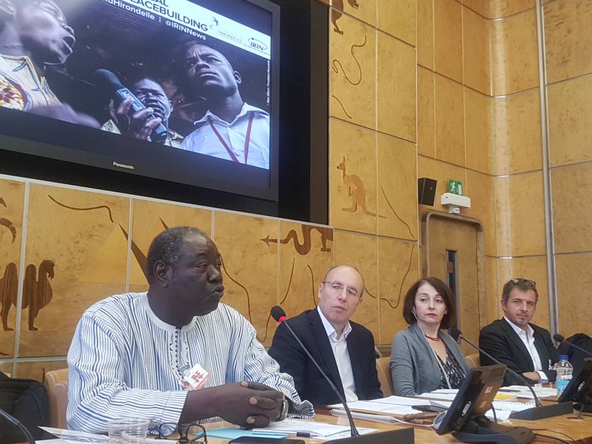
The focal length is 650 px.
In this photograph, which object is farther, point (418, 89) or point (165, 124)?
point (418, 89)

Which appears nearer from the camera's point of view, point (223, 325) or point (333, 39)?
point (223, 325)

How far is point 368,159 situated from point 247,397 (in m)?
3.40

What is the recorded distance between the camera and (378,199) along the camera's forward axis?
4.93 meters

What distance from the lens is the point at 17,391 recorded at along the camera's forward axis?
2.41 metres

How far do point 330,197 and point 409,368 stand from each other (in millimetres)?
1611

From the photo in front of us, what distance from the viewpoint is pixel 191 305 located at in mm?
2045

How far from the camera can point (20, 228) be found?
288 cm

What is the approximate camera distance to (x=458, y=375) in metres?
3.41

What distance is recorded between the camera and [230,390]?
1.69 m

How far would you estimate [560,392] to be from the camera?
9.57 ft

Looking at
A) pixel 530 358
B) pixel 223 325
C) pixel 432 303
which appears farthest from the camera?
pixel 530 358

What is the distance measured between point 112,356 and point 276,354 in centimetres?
125

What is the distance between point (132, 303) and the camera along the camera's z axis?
2067mm

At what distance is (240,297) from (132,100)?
4.18 feet

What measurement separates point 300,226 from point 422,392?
1419 millimetres

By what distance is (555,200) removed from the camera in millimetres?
6316

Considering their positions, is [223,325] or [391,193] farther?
[391,193]

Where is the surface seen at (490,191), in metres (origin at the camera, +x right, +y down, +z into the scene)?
(1.99, -0.31, 6.69)

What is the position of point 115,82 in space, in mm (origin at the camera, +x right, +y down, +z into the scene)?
(-936, -724, 3375)

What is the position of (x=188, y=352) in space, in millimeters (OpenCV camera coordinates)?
(-347, 421, 2108)

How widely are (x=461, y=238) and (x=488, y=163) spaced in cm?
102

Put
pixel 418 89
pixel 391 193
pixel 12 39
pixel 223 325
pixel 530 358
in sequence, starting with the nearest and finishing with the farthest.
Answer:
pixel 223 325 → pixel 12 39 → pixel 530 358 → pixel 391 193 → pixel 418 89
